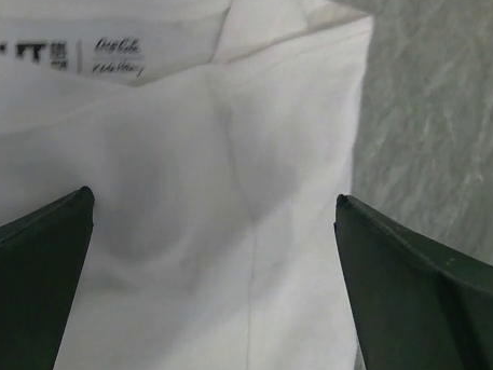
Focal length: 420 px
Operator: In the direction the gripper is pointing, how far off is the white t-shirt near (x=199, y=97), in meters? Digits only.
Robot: 0.052
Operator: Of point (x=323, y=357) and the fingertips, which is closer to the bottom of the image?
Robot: point (x=323, y=357)
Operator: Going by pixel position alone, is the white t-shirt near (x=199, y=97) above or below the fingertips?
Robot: above
